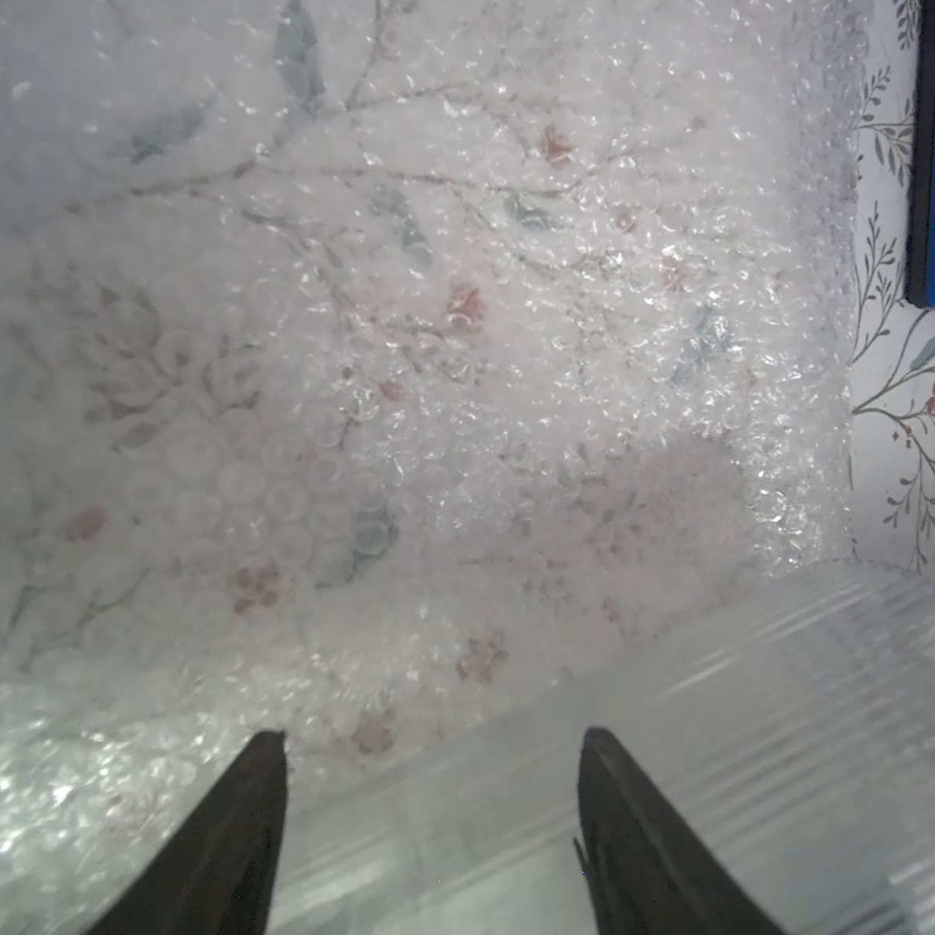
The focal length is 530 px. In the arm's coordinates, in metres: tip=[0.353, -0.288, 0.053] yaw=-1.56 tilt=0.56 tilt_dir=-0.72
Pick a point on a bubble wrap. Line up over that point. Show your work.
Bubble wrap: at (291, 362)
Where the gripper would land: (383, 654)
Gap right in the picture ≈ -0.021 m
Gap up in the picture ≈ 0.070 m
Picture right, in the arm's axes = (cos(yaw), sin(yaw)) = (cos(-1.56), sin(-1.56)) = (0.011, -1.000)
Picture up, in the arm's axes = (-sin(yaw), cos(yaw)) = (1.000, 0.011)
Move = gap right * picture right + gap up * picture up = -0.021 * (0.011, -1.000) + 0.070 * (1.000, 0.011) = (0.070, 0.022) m
Goal = tip + move = (0.353, -0.288) + (0.070, 0.022) = (0.423, -0.266) m
Length of the move = sqrt(0.070^2 + 0.022^2) = 0.073 m
Lined up already (within 0.02 m)? 0.073 >= 0.02, so no
